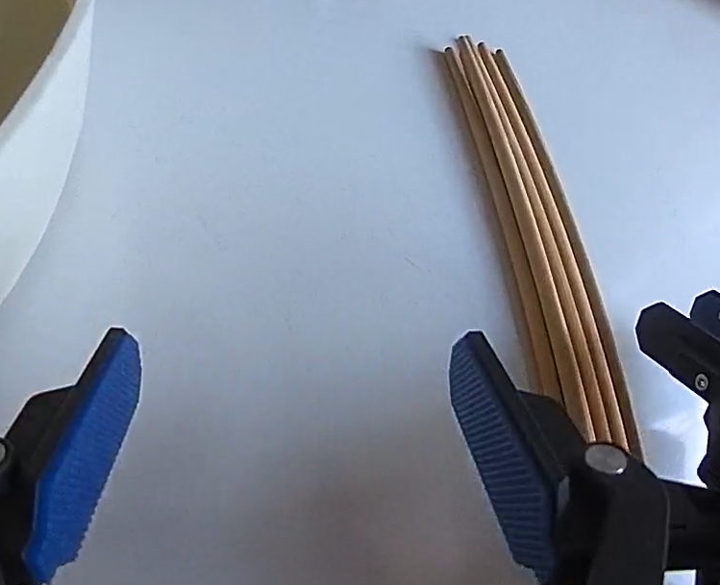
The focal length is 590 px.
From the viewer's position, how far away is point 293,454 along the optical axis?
0.175m

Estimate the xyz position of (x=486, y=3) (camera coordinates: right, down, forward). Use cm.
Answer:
(7.6, -16.0, 30.0)

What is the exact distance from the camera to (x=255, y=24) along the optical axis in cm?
24.9

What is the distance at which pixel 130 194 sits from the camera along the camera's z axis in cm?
19.8

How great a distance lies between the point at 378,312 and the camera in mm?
203

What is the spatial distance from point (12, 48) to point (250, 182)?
0.354 feet

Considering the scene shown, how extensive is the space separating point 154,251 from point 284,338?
0.053m

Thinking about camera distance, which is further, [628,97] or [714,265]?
[628,97]

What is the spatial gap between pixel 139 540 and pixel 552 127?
0.802 feet

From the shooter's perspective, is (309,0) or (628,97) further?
(628,97)

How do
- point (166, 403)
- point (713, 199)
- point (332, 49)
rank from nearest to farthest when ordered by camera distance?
1. point (166, 403)
2. point (332, 49)
3. point (713, 199)

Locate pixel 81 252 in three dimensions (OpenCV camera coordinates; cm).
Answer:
(-9.4, -1.1, 18.4)

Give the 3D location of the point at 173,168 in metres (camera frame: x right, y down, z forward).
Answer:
(-0.069, -0.045, 0.206)

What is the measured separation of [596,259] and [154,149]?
0.186 metres

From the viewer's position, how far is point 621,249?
0.798ft

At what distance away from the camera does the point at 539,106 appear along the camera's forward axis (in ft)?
0.889

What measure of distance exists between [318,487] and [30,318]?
106mm

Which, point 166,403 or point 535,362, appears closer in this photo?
point 166,403

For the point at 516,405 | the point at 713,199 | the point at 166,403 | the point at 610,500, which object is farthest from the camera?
the point at 713,199

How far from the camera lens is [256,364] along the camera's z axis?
18.4 cm

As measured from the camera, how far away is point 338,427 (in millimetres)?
183

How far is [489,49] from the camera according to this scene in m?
0.281

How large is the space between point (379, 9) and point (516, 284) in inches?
6.22
